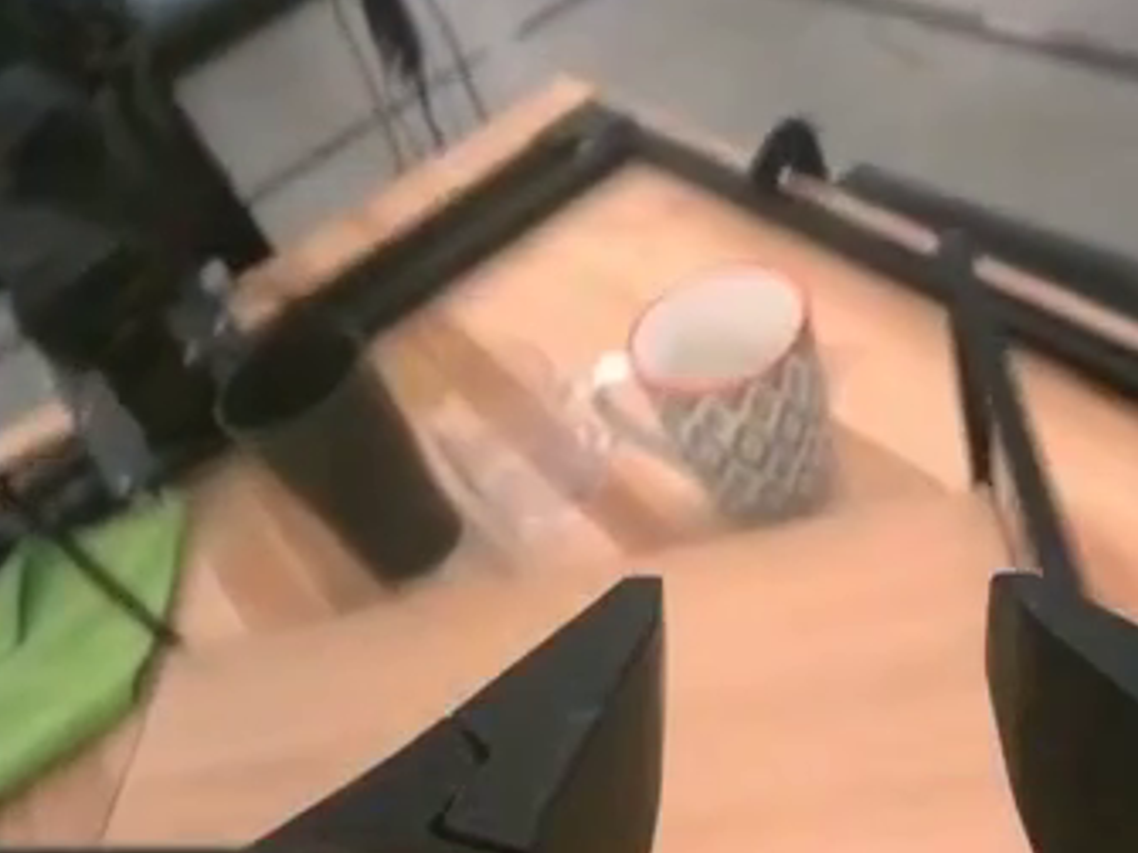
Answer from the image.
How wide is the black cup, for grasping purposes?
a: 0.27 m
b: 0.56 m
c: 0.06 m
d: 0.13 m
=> c
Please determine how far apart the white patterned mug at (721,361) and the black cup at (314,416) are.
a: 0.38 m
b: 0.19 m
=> b
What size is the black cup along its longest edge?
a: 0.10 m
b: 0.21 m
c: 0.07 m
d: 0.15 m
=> d
